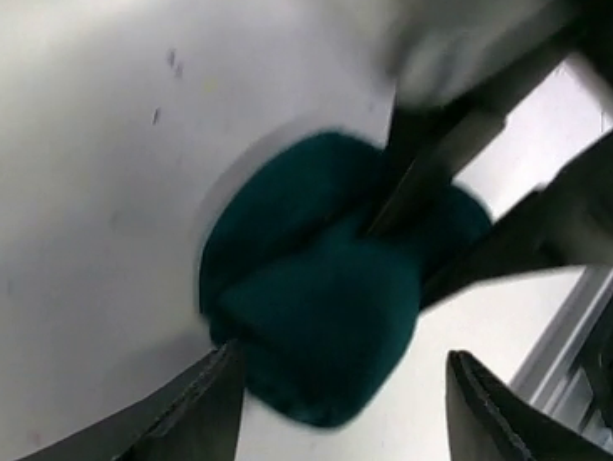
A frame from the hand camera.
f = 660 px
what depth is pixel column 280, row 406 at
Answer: Approximately 0.174m
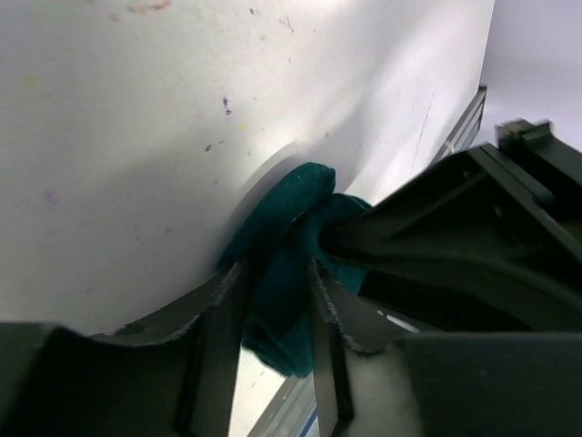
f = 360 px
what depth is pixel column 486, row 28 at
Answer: Approximately 0.435m
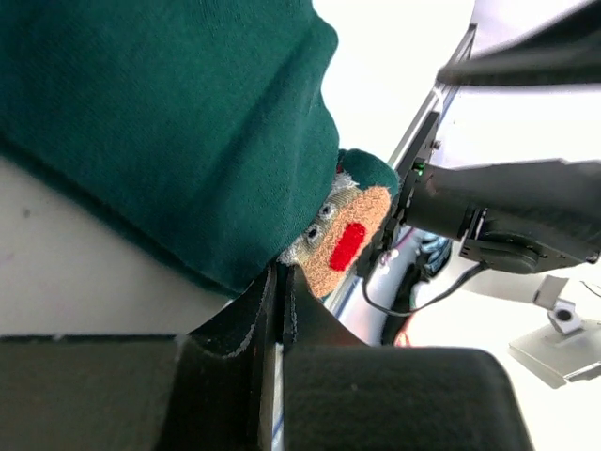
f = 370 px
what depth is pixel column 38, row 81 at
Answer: Approximately 0.061m
